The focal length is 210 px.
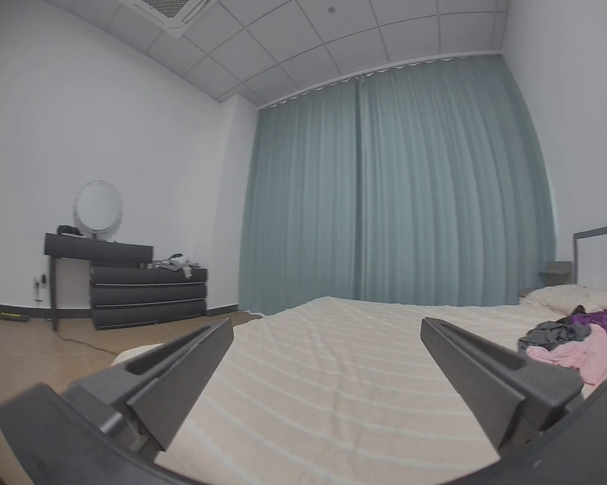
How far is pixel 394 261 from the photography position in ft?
5.521

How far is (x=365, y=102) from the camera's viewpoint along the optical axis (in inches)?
75.22

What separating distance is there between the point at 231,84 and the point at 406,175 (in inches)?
99.24

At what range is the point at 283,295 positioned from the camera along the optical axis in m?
2.224

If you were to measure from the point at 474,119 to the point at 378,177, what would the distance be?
3.684 ft

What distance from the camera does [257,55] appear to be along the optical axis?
1.768 meters

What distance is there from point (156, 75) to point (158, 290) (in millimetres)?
2479

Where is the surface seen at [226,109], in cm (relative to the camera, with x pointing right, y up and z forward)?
(-113.6, 184.1, 249.3)

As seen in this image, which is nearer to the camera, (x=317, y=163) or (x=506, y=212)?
(x=506, y=212)

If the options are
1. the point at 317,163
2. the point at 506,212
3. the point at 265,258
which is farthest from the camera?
the point at 265,258

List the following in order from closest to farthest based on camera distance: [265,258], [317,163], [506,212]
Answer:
[506,212]
[317,163]
[265,258]

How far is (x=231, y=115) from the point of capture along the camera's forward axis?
2.399 meters

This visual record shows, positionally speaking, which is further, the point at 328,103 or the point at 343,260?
the point at 328,103

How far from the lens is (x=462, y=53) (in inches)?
49.99

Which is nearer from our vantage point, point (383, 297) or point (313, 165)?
point (383, 297)

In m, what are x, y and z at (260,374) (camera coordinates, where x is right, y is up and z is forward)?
(-0.130, -0.383, 0.546)

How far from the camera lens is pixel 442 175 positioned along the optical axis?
58.77 inches

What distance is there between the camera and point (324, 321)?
1.071 m

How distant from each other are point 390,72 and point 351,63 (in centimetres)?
46.8

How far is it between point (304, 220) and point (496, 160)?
1.939 metres

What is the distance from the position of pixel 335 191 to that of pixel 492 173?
4.871ft

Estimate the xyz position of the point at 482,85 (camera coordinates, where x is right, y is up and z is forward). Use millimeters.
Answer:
(1778, 1554, 1239)

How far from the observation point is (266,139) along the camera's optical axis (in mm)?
2625
